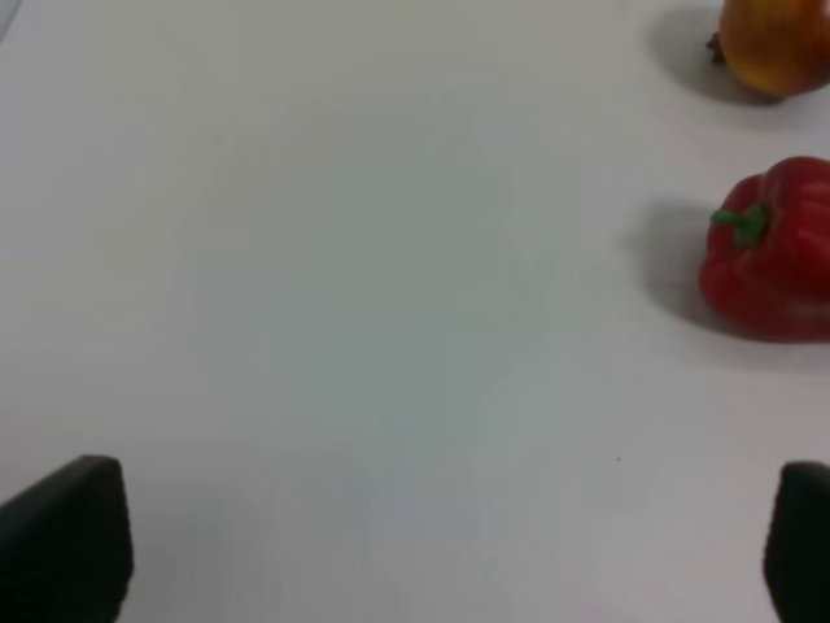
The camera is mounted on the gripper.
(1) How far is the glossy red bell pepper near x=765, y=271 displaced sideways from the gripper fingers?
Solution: right 0.132 meters
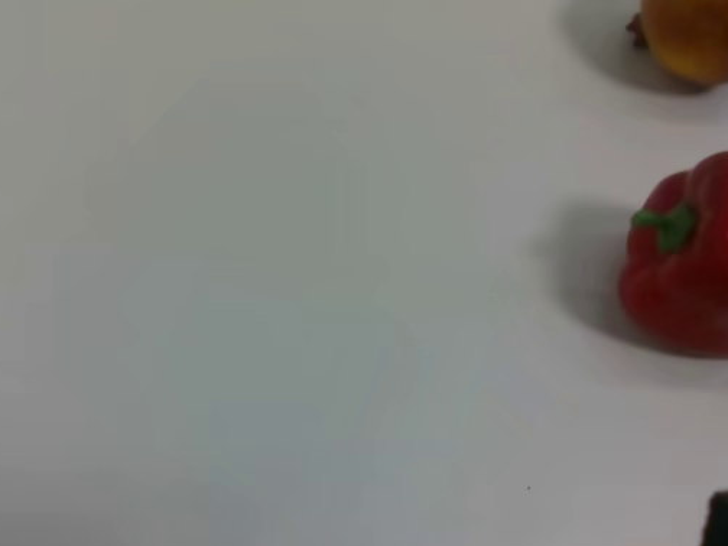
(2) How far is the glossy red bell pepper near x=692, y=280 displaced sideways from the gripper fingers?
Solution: right 0.132 meters
